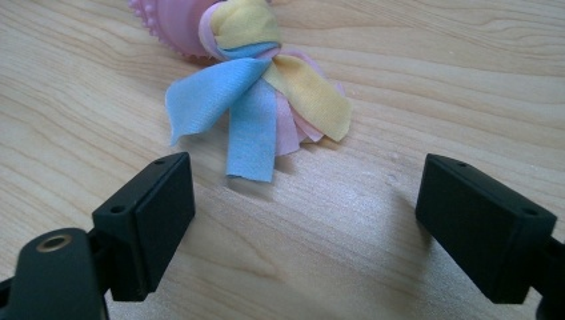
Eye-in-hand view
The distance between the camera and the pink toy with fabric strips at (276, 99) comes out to 3.9 inches.
